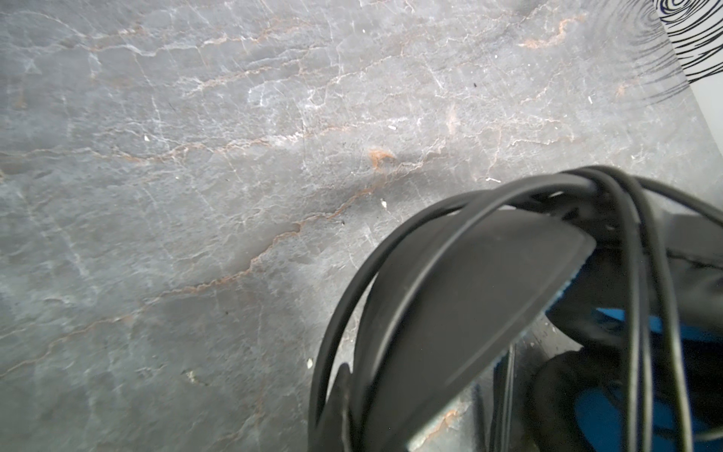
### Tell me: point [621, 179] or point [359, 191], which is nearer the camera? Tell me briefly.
Depth-wise, of point [621, 179] and point [359, 191], the nearer is point [621, 179].

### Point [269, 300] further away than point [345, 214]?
No.

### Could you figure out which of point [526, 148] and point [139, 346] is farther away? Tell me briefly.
In this photo, of point [526, 148] and point [139, 346], the more distant one is point [526, 148].

